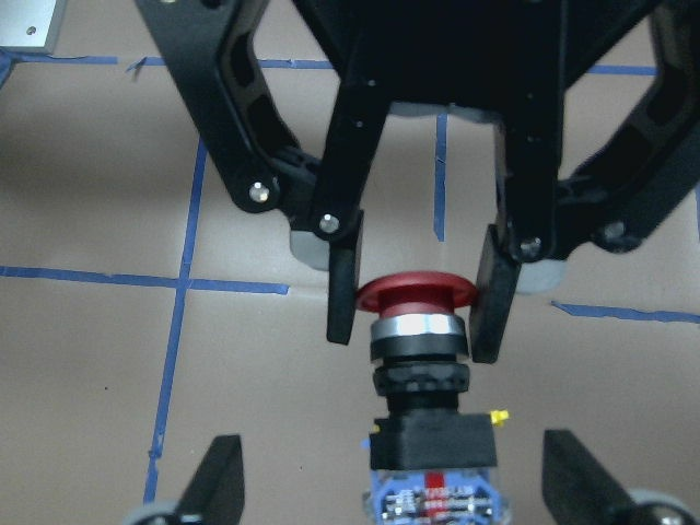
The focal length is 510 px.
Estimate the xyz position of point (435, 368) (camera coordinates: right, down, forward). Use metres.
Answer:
(0.024, 0.031, 0.149)

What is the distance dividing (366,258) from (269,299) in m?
0.10

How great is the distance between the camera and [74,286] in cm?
49.3

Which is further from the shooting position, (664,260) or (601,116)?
(601,116)

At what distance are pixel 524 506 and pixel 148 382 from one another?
343mm

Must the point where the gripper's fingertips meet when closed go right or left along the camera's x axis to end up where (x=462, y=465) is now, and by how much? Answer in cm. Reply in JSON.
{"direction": "right", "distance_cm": 1.8}

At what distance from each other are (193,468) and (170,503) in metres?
0.03

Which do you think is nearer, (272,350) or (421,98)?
(421,98)

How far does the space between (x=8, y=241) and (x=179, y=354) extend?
22.0 cm

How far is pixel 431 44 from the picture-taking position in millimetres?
103

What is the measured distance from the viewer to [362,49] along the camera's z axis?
4.09 inches

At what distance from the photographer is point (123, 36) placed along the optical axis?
561 millimetres

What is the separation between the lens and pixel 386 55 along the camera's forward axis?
104mm

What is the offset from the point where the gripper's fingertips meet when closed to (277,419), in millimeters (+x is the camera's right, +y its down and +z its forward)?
(-78, 80, 288)

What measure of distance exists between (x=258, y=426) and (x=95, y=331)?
18.1 cm

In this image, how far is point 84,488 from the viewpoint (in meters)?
0.45

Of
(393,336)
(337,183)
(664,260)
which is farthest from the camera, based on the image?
(664,260)

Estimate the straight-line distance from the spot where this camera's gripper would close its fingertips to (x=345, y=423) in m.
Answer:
0.29

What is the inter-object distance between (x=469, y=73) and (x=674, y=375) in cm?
43.2

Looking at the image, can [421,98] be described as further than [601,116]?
No

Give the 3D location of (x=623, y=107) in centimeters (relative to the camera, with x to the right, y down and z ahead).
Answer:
(26.5, -15.1, 49.5)

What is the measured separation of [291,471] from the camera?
43.6 cm

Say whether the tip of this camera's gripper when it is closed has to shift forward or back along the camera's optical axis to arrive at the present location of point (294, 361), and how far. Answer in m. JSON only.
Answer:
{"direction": "forward", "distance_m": 0.299}

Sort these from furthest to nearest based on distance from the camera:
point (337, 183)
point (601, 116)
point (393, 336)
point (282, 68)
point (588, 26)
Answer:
point (282, 68) > point (601, 116) > point (393, 336) > point (337, 183) > point (588, 26)

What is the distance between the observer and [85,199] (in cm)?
51.5

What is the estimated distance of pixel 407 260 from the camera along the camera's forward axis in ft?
1.55

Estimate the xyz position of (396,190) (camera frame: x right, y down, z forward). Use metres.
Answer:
(0.043, -0.069, 0.491)
